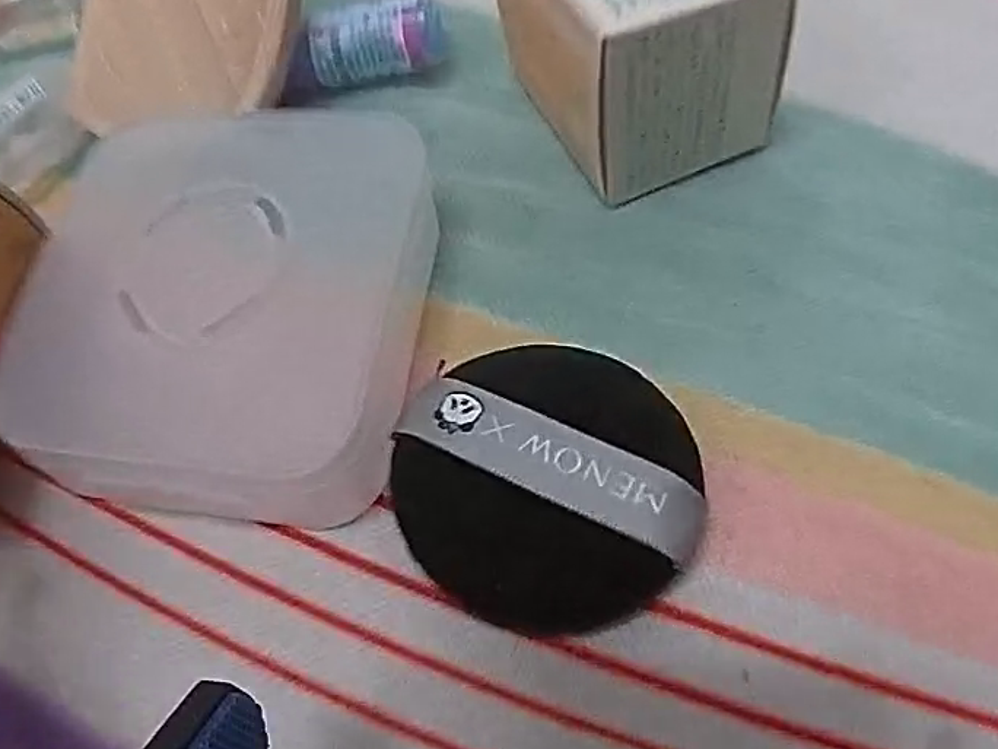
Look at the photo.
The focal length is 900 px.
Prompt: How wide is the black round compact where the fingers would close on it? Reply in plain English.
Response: About 53 mm across.

